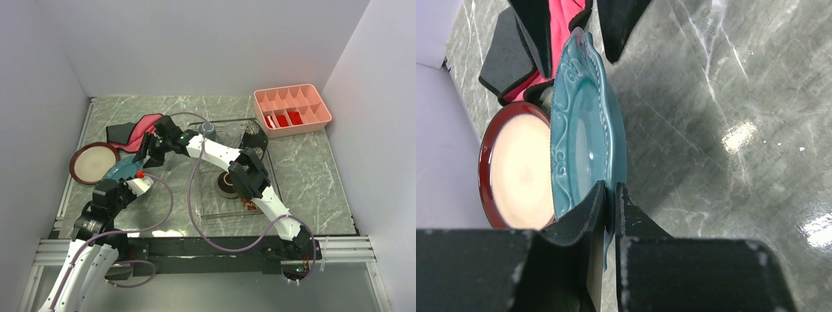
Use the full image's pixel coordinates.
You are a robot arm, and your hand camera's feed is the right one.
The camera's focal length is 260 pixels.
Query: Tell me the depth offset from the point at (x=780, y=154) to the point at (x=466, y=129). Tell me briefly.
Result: The point at (x=466, y=129) is 12.5 inches farther back.
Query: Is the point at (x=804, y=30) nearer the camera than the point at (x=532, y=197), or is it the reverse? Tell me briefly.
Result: That's the point at (x=804, y=30).
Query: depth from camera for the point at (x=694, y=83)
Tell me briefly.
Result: I'd say 9.5 inches.
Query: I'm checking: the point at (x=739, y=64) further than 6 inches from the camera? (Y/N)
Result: Y
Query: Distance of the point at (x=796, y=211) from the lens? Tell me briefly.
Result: 7.7 inches, roughly.
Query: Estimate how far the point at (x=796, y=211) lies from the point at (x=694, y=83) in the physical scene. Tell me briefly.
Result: It comes to 5.5 inches.
